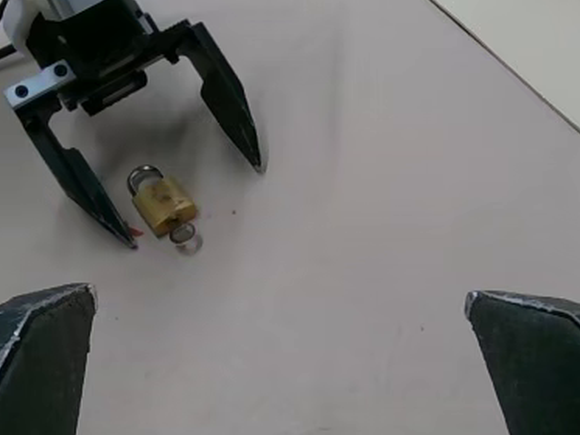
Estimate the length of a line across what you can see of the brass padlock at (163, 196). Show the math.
Real size ~ 2.1 cm
Endpoints: (140, 212), (179, 186)
Size in the image = sqrt((179 - 140)**2 + (212 - 186)**2) = 47 px
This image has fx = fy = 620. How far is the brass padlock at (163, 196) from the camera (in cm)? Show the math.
Distance from the camera = focal length * real size / size in the image = 620 * 2.1 / 47 = 27.7 cm
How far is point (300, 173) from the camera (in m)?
0.292
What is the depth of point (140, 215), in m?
0.284
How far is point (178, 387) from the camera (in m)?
0.240
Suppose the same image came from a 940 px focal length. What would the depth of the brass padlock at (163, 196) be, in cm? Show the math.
Distance from the camera = focal length * real size / size in the image = 940 * 2.1 / 47 = 42.0 cm
